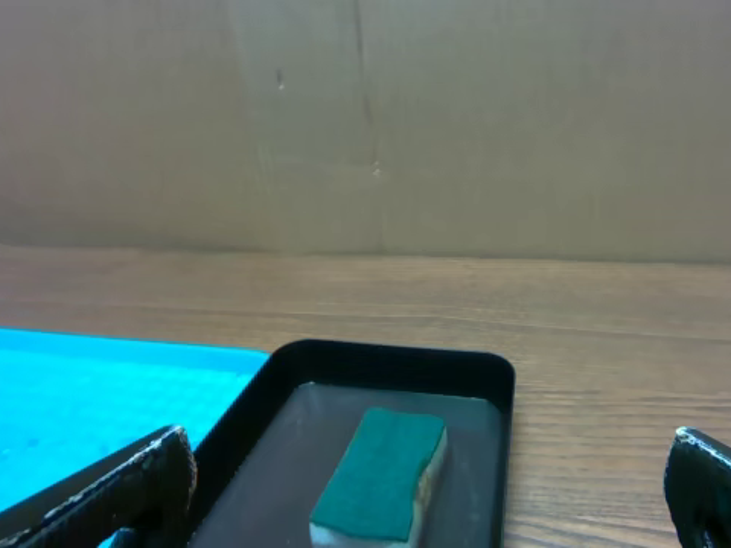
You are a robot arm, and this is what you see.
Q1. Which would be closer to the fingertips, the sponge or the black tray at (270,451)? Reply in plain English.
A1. The closer one is the sponge.

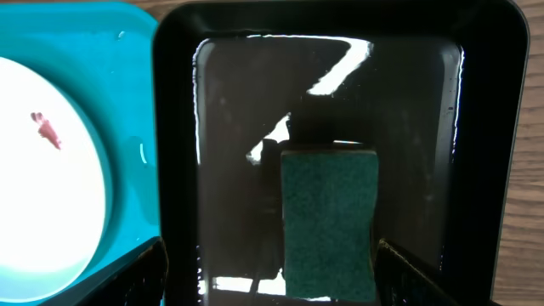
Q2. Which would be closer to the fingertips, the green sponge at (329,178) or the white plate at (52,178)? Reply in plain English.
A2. The closer one is the green sponge.

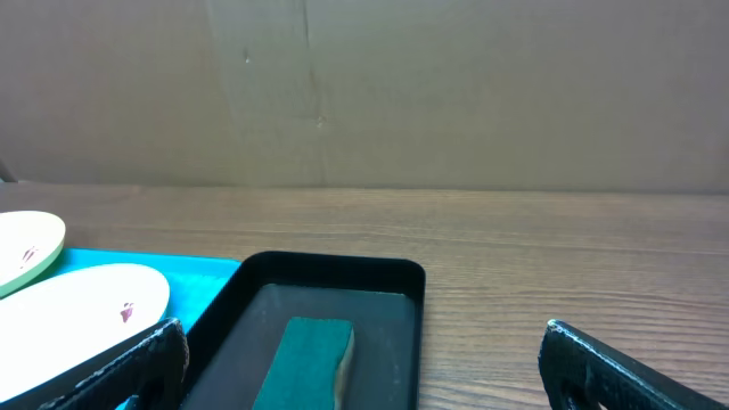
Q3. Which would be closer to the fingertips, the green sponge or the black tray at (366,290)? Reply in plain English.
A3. The closer one is the green sponge.

